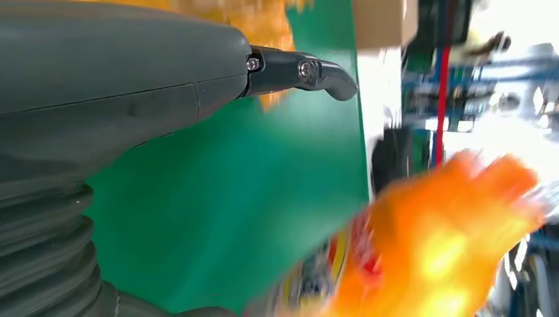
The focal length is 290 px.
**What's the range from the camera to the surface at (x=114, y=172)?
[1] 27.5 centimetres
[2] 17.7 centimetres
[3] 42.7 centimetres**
1

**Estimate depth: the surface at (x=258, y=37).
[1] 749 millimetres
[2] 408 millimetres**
2

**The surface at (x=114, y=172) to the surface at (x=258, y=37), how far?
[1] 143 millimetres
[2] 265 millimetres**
2

